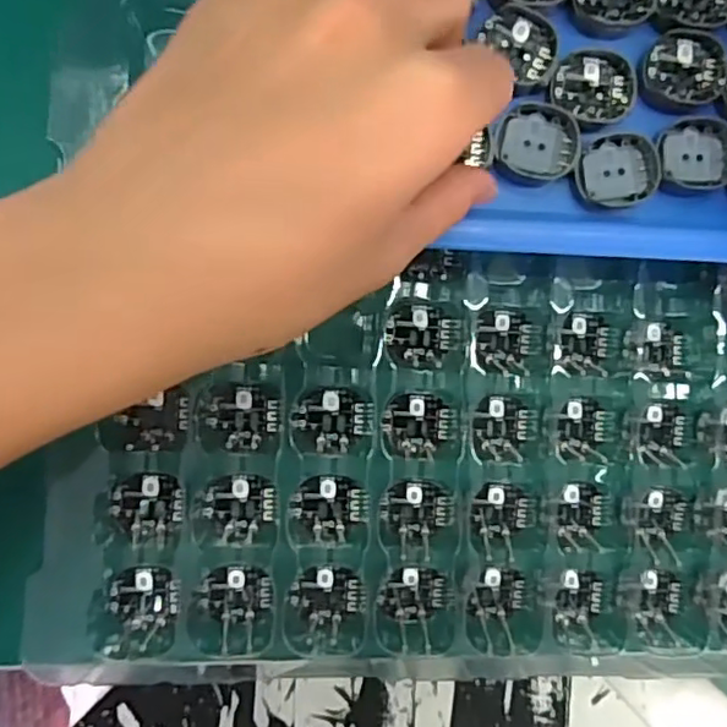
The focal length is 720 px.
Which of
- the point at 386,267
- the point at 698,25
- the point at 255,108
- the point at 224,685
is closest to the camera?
the point at 255,108

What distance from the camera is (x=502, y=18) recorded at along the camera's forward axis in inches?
9.29

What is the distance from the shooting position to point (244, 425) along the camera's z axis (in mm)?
270

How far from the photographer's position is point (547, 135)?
241 mm

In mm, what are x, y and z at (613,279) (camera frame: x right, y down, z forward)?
(99, -33, 276)

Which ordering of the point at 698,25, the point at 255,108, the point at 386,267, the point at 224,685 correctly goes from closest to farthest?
the point at 255,108
the point at 386,267
the point at 698,25
the point at 224,685

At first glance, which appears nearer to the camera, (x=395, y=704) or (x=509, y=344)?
(x=509, y=344)

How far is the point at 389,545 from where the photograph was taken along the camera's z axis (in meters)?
0.269

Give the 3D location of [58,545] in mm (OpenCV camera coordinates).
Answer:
(-99, 59, 246)

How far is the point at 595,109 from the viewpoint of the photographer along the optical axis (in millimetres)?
242

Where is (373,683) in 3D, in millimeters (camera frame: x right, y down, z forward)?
(6, 150, 344)

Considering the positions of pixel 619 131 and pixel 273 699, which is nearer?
pixel 619 131

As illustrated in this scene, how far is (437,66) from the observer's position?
14.7 centimetres

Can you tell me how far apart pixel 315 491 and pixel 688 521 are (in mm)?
145

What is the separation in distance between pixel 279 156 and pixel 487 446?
161mm

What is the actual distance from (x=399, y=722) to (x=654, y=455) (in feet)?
0.567

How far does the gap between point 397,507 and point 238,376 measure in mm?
77

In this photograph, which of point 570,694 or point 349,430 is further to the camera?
point 570,694

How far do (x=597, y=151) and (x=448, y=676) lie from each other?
25.3 cm

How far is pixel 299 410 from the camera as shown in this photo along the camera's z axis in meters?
0.269

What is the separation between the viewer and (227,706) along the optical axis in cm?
31.8

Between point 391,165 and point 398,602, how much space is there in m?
0.178

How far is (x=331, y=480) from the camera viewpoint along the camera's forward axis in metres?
0.270
